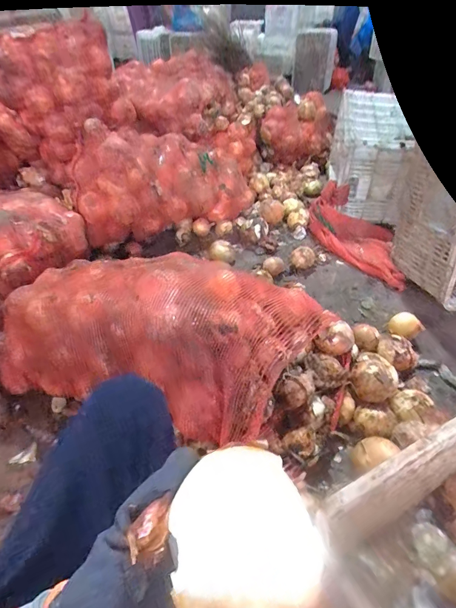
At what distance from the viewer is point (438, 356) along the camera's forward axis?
0.93 m

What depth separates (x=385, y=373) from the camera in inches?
28.92

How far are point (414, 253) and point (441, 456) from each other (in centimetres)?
74.0

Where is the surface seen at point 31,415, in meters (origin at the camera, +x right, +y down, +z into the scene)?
(-0.434, 0.246, 0.799)

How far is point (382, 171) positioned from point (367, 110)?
0.28 m

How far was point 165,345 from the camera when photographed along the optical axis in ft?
2.09

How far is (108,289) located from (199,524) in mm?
600

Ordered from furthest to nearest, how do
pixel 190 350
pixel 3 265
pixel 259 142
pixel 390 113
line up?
pixel 259 142, pixel 390 113, pixel 3 265, pixel 190 350

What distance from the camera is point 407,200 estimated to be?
1.11 m

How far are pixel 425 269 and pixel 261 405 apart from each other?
0.71 m

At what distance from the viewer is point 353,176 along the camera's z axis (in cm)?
133.3

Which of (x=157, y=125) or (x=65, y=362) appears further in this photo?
(x=157, y=125)

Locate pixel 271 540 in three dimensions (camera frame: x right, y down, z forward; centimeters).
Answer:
(2.3, 12.6, 19.3)

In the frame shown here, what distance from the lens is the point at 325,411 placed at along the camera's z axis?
2.369ft

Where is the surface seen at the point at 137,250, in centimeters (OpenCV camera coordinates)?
(-32.4, -19.3, 129.7)

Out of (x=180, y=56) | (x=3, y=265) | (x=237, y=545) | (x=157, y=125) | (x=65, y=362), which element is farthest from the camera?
(x=180, y=56)

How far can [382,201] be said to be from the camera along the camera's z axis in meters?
1.38

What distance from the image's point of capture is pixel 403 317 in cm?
93.7

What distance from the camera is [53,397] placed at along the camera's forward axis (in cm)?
78.7

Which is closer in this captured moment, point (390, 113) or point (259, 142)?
point (390, 113)

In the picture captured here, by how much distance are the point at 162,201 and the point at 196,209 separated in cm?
13.5

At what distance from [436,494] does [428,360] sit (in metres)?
0.36
